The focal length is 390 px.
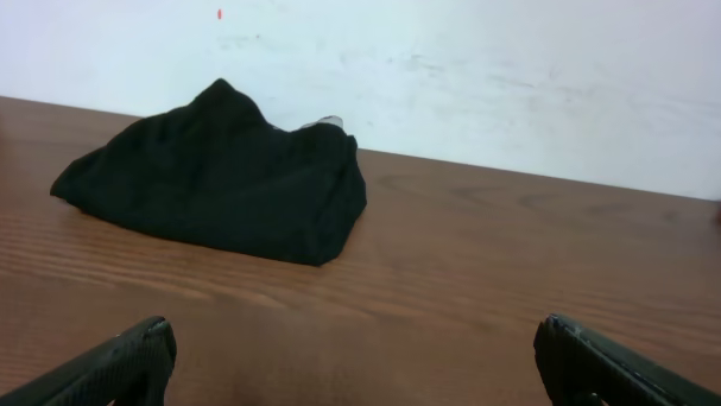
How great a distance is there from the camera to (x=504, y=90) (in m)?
0.577

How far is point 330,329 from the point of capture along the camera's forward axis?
1.013ft

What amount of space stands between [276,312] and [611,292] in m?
0.347

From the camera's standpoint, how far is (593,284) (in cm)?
41.5

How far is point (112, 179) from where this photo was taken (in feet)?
1.222

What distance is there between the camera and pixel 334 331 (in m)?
0.308

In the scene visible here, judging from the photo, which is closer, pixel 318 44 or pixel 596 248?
pixel 596 248

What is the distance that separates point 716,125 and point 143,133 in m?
0.828

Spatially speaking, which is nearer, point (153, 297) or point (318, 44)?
point (153, 297)

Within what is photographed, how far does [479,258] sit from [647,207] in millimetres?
375

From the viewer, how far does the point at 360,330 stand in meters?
0.314

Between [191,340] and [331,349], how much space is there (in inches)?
4.06

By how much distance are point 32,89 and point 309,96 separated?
425 mm

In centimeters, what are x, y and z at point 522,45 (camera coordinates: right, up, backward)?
(22.9, 22.3, -54.4)

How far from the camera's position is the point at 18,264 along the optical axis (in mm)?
312

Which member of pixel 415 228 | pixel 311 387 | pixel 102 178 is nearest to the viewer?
pixel 311 387

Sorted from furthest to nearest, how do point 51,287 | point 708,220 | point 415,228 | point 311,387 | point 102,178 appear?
point 708,220
point 415,228
point 102,178
point 51,287
point 311,387

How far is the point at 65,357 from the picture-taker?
252 millimetres

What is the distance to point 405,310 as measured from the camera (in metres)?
0.340

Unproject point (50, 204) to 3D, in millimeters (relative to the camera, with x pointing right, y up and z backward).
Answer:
(-314, -2, -383)

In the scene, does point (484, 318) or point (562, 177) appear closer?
point (484, 318)

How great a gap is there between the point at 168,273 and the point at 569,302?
0.380 m

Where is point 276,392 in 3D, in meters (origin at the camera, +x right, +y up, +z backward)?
(-0.057, -0.127, -0.257)
